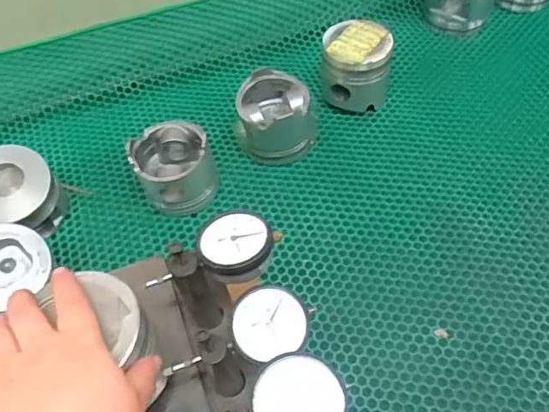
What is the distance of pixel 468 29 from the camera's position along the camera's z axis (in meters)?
0.877

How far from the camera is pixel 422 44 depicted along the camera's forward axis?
2.998 ft

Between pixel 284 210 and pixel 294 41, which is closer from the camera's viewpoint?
pixel 284 210

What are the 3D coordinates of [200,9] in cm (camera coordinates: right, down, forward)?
(-11.5, -30.7, 82.9)

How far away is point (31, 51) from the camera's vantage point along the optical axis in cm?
76.9

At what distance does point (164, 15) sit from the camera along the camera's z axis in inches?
31.92

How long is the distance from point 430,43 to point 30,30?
76.5 cm

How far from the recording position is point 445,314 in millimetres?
595

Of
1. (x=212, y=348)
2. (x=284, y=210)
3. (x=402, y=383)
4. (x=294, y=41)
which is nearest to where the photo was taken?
(x=212, y=348)

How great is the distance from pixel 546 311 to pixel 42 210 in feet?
1.945

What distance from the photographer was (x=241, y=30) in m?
0.859

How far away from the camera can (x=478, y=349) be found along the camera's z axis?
22.52 inches

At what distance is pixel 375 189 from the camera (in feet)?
2.313

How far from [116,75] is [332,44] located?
0.336m

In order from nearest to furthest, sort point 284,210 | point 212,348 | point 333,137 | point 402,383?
point 212,348 → point 402,383 → point 284,210 → point 333,137

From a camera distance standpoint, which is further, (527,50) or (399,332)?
(527,50)

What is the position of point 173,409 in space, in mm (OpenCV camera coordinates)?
(-79, 159, 413)

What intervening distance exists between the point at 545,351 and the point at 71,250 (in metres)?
0.562

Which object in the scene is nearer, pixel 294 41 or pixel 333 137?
pixel 333 137

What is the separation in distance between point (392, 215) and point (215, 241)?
13.66 inches

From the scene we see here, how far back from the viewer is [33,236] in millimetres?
561

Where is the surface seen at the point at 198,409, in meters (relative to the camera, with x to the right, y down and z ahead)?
(-0.060, 0.159, 0.414)

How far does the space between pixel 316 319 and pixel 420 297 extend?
12.3 centimetres
